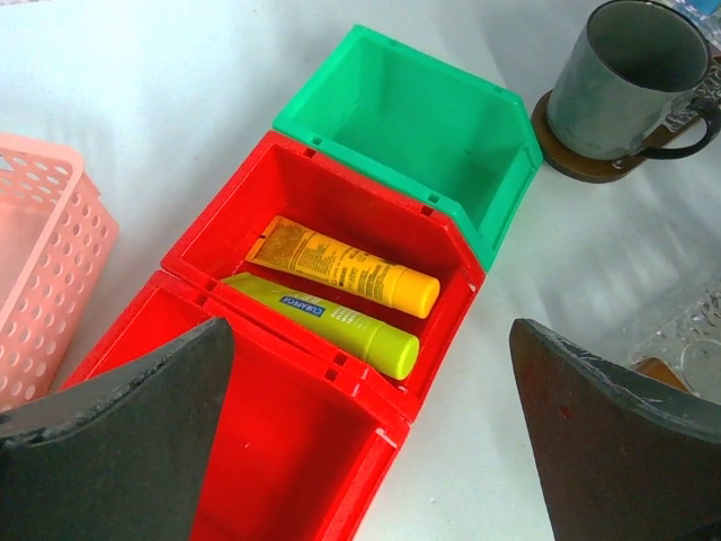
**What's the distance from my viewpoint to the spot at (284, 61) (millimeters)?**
Its depth is about 474 millimeters.

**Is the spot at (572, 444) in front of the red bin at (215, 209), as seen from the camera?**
yes

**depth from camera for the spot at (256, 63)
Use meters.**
It's roughly 0.471 meters from the lens.

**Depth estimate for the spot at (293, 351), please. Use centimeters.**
27.7 centimeters from the camera.

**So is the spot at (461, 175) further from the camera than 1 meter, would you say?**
no

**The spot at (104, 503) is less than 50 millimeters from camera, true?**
no

